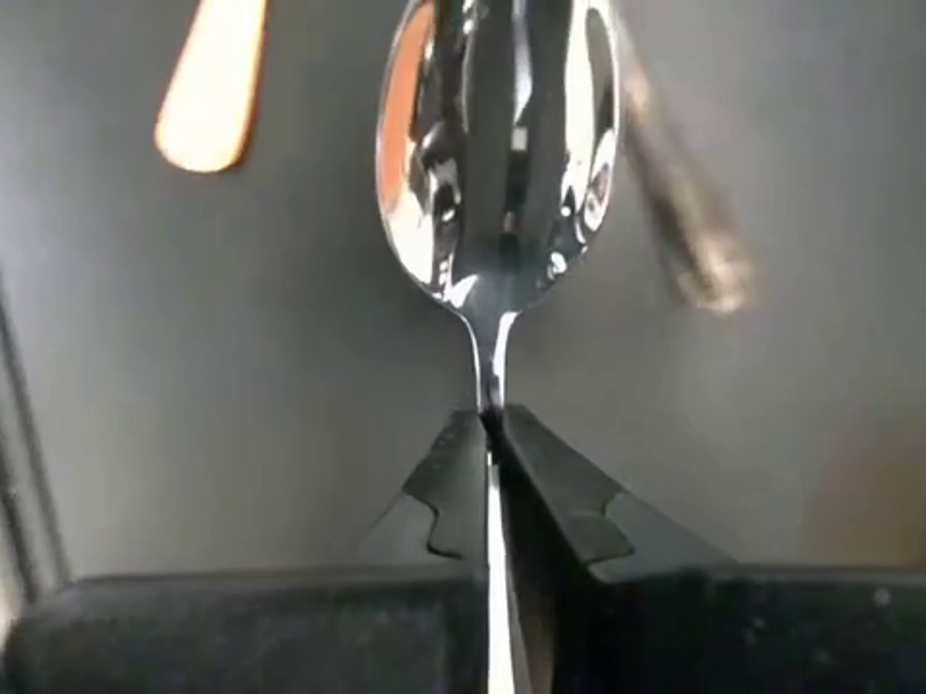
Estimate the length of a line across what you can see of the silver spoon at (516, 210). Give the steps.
Physical span ≈ 3.9 cm
Edge pixels: (381, 210), (604, 210)
Span in the image = 604 − 381 = 223 px
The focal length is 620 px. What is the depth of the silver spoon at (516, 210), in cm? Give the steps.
Distance from the camera = focal length × physical span / span in the image = 620 × 3.9 / 223 = 10.8 cm
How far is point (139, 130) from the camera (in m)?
0.150
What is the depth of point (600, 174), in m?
0.105
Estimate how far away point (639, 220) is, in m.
0.150
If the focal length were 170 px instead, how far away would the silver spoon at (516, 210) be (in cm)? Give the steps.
Distance from the camera = focal length × physical span / span in the image = 170 × 3.9 / 223 = 3.0 cm
